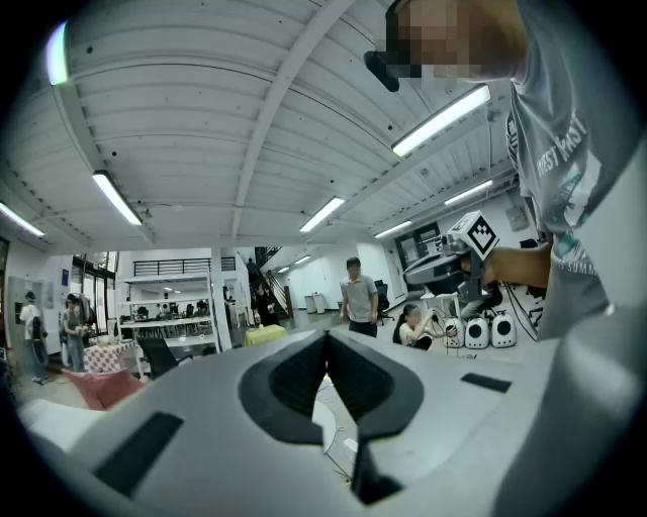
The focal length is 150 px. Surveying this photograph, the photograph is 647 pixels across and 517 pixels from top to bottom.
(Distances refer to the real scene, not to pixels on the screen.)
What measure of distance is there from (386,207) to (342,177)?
72.41 inches

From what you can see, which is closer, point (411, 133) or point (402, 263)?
point (411, 133)

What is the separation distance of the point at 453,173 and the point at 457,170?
10.6 centimetres

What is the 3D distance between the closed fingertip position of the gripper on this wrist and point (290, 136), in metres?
1.847

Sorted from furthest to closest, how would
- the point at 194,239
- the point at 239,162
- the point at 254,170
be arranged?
1. the point at 194,239
2. the point at 254,170
3. the point at 239,162

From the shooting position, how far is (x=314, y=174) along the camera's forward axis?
2011mm

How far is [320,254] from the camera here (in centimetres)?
550.4

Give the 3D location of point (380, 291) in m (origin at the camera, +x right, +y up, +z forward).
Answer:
(1.474, -0.948, 3.925)

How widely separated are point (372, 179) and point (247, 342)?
3625mm

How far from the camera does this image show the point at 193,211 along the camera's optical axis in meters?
2.030

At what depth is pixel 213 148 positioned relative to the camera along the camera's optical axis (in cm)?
119.1

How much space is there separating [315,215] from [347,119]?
4.790ft

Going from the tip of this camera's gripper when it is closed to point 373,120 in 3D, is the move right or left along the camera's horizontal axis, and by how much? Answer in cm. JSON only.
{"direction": "right", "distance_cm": 50.6}

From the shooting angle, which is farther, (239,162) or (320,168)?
(320,168)

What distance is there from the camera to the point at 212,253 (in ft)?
9.686

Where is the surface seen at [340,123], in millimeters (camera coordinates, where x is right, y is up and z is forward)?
(148, 1387, 1288)

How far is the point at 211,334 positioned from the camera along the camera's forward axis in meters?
2.399

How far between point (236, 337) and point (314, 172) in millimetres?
4116

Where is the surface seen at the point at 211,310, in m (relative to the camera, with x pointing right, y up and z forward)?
(-2.092, -0.996, 2.324)

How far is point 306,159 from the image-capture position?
1710mm

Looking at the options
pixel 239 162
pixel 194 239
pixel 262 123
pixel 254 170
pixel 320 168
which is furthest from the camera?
pixel 194 239

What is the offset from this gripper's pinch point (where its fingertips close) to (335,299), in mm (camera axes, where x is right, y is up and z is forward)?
(305, -1429, 4988)

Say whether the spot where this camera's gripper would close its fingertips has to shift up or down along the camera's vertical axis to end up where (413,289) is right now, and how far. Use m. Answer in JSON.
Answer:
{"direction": "down", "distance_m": 1.223}

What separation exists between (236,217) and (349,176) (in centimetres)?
200.6

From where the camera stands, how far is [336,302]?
16.614ft

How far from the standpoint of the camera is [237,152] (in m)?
1.350

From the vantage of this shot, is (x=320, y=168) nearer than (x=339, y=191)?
Yes
